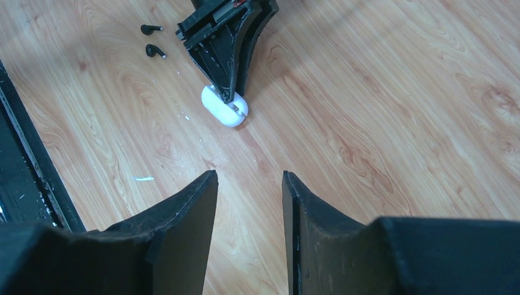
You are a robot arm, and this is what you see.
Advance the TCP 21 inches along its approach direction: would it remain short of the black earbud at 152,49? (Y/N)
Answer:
N.
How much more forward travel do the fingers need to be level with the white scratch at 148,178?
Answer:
About 4.8 inches.
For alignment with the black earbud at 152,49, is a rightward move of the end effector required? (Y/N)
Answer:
N.
